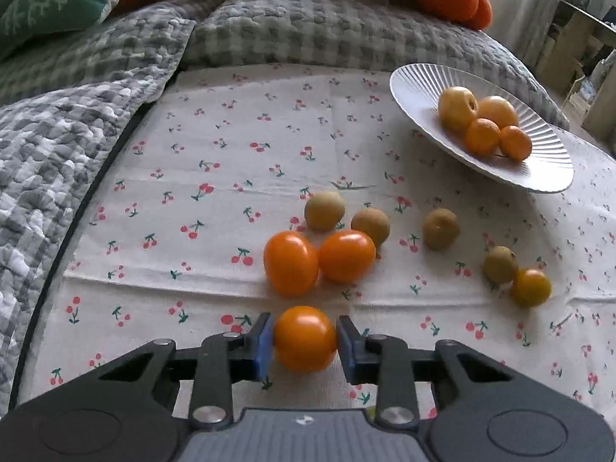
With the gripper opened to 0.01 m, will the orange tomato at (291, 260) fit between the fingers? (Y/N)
N.
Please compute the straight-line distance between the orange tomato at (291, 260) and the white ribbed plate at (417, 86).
Approximately 0.251 m.
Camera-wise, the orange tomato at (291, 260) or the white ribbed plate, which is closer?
The orange tomato.
